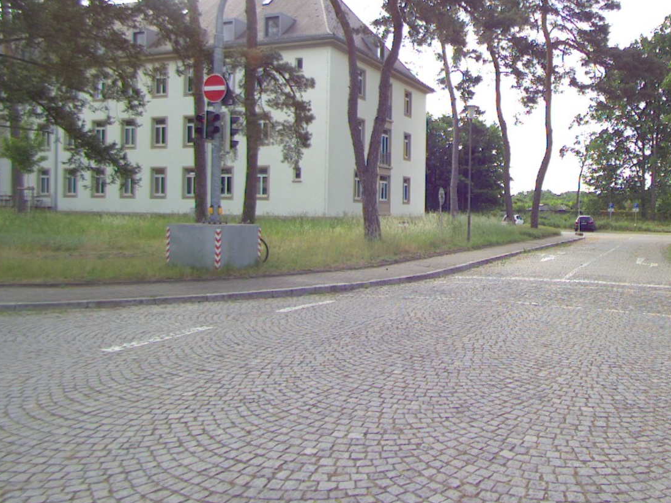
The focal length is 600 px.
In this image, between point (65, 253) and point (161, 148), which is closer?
point (65, 253)

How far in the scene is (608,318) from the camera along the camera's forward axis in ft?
25.8

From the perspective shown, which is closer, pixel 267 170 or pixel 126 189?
pixel 267 170

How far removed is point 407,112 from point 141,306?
43.0 m

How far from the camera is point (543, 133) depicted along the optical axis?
37.8 m

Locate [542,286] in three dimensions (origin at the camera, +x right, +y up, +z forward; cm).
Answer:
(402, -67, 1127)

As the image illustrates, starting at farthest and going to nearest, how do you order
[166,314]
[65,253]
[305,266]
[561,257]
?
[561,257]
[65,253]
[305,266]
[166,314]

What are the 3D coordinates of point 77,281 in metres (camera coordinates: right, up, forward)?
(-4.59, -0.50, 11.95)

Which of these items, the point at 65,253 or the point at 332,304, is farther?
the point at 65,253

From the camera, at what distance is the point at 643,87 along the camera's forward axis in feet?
114

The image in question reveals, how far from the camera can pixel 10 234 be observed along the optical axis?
706 inches

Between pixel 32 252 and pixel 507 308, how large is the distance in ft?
40.6

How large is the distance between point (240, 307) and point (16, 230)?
1189cm

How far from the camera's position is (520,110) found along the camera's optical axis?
43727 mm

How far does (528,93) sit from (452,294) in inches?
1439

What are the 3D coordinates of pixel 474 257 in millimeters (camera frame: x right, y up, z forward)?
(4252, -181, 17945)

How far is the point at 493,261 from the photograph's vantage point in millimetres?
17273

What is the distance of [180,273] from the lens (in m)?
12.7

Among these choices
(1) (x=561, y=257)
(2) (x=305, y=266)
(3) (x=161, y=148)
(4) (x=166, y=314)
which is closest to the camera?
(4) (x=166, y=314)

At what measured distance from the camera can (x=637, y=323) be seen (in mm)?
7680

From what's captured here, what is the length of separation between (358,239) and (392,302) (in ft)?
29.0

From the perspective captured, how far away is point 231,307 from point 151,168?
39.6m

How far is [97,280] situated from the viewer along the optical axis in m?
11.9
